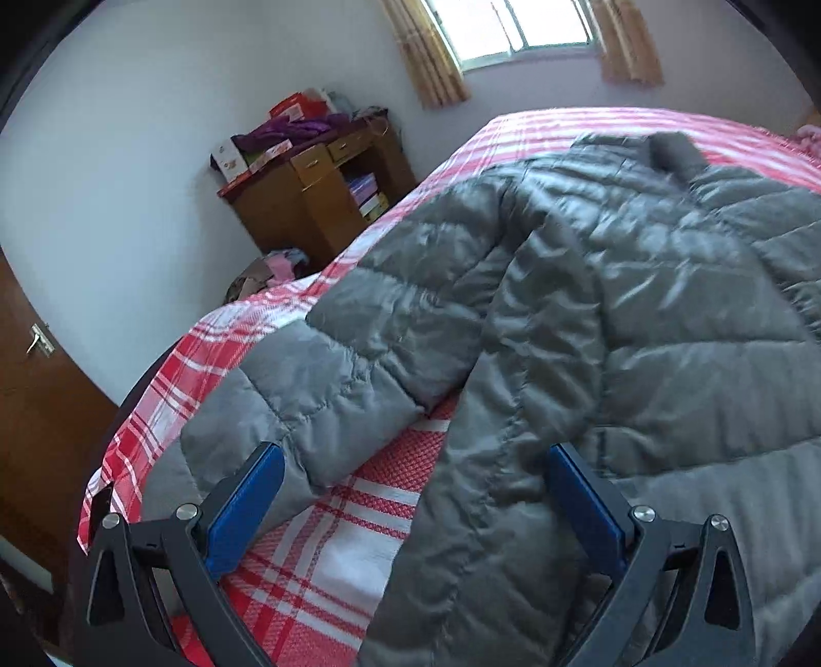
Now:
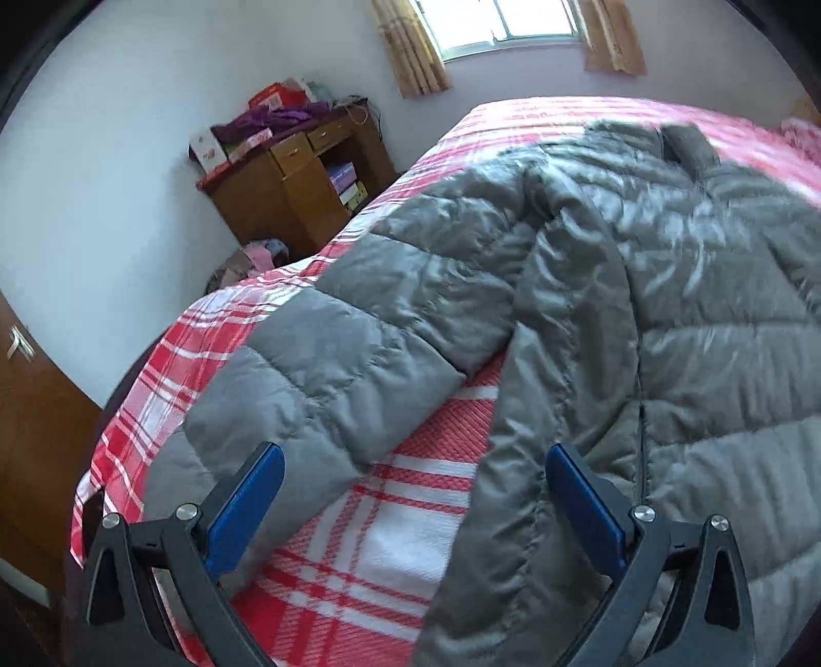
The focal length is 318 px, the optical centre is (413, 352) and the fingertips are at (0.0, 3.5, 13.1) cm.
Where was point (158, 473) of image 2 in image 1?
[156, 477]
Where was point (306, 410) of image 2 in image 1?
[277, 433]
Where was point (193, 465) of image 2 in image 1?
[184, 474]
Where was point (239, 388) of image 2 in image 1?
[227, 407]
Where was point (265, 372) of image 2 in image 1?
[249, 394]
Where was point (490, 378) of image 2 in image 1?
[450, 411]
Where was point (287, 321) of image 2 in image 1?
[275, 349]
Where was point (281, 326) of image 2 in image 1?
[270, 352]
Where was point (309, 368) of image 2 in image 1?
[285, 394]
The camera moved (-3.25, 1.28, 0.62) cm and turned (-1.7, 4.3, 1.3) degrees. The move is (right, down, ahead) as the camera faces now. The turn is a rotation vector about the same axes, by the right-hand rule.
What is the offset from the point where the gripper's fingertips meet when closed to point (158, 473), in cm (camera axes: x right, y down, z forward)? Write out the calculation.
Match in image 1: (156, 477)
Lens distortion: too large to triangulate
Depth by eye ≈ 14.5 cm
Right of the camera ≈ -16.6 cm
Down from the camera ≈ 7.9 cm
From the fingertips = (right, down, depth) − fingertips = (-16.6, 7.9, 14.5) − (0.0, 3.5, 13.1) = (-16.6, 4.4, 1.4) cm
Would the fingertips close on that exact spot? no
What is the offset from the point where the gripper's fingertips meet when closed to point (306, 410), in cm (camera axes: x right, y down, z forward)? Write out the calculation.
Match in image 1: (277, 433)
Lens distortion: too large to triangulate
Depth by eye ≈ 15.1 cm
Right of the camera ≈ -5.4 cm
Down from the camera ≈ 2.9 cm
From the fingertips = (right, down, depth) − fingertips = (-5.4, 2.9, 15.1) − (0.0, 3.5, 13.1) = (-5.4, -0.6, 2.0) cm
Would the fingertips close on that exact spot? no
